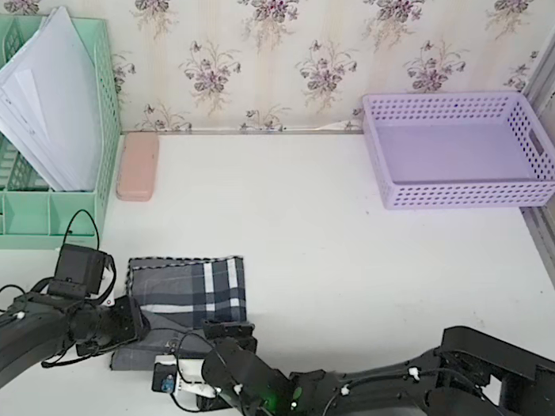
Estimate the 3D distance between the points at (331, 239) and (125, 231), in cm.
38.3
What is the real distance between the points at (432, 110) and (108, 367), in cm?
83.7
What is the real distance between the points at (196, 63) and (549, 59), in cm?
68.6
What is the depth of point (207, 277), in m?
1.001
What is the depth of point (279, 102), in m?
1.225
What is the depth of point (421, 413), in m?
0.505
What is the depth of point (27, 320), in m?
0.611
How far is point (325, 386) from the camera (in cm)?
64.6
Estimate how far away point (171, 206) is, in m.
1.110
